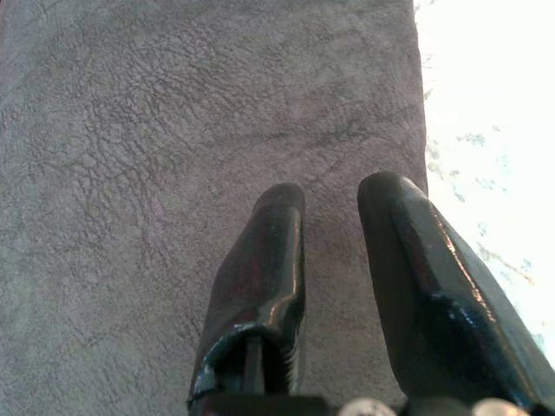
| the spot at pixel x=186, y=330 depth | 120 mm. |
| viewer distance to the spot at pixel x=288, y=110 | 137 mm. |
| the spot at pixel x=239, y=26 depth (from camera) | 147 mm. |
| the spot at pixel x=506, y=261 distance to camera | 670 mm. |
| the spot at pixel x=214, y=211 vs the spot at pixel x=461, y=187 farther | The spot at pixel x=461, y=187. |
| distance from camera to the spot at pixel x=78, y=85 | 148 mm. |
